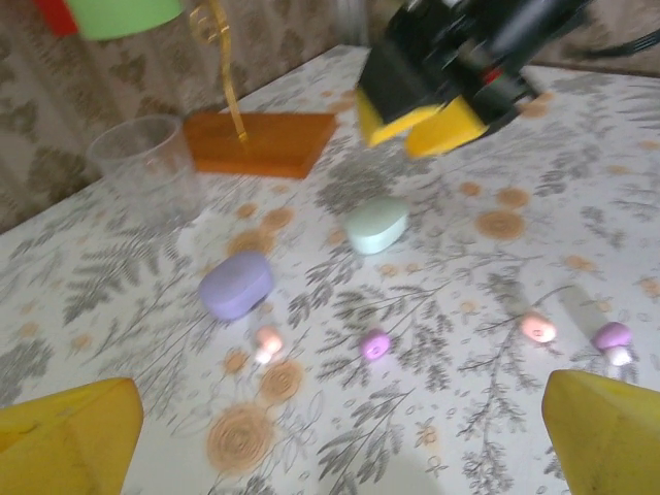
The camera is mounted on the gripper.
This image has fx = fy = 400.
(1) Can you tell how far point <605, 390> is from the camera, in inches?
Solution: I'd estimate 3.0 in.
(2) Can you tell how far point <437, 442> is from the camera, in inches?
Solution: I'd estimate 8.8 in.
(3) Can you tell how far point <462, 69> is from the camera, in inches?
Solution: I'd estimate 9.6 in.
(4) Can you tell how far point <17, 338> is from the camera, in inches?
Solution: I'd estimate 12.8 in.
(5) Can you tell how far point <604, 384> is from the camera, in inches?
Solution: I'd estimate 3.1 in.
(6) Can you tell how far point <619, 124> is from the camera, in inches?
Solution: I'd estimate 16.9 in.
